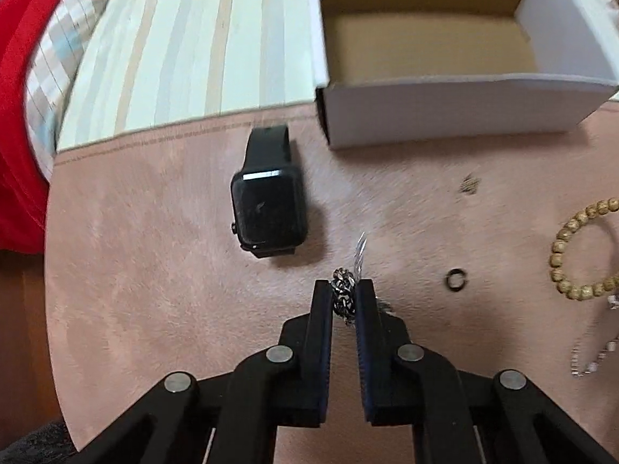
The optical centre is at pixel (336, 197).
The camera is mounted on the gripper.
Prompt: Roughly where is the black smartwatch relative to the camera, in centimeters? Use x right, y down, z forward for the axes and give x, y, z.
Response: -3.5, -0.3, 15.6

